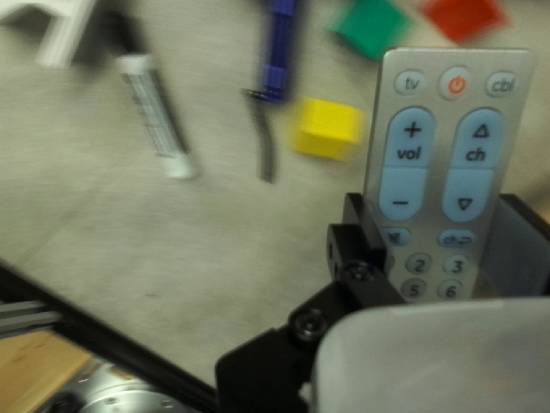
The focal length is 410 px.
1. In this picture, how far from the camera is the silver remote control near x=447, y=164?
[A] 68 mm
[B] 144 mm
B
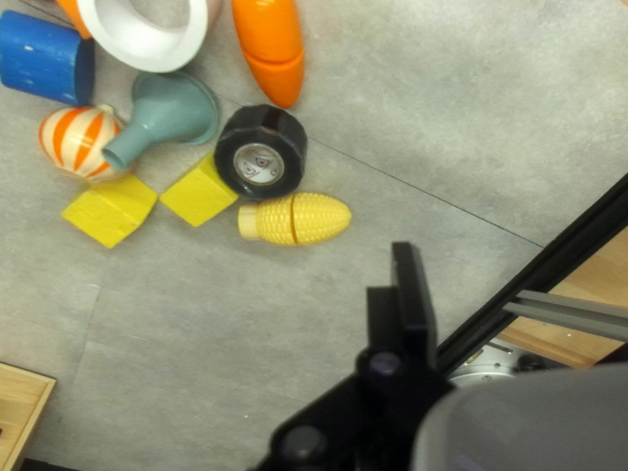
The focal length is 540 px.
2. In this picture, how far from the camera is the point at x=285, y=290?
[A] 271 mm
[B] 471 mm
B
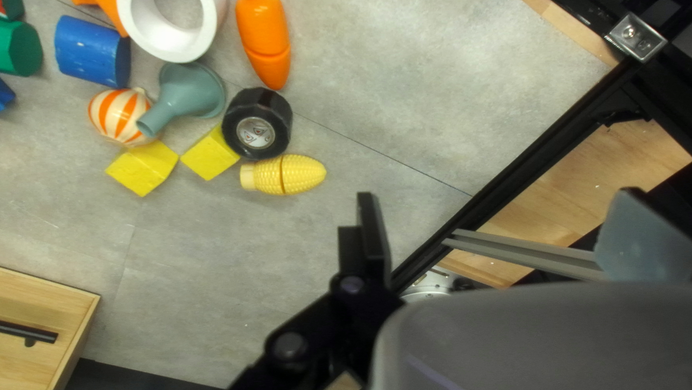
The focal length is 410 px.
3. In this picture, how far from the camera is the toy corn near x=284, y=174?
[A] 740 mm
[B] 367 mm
B
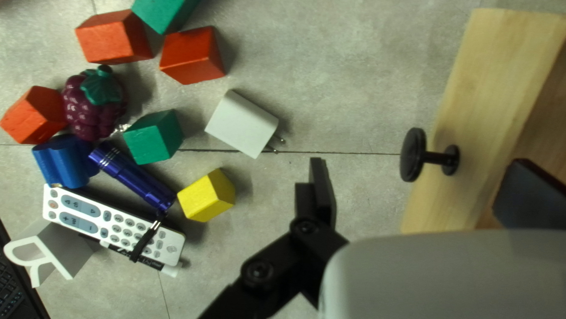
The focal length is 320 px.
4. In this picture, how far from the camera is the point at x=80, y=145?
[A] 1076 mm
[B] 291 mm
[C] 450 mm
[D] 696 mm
B
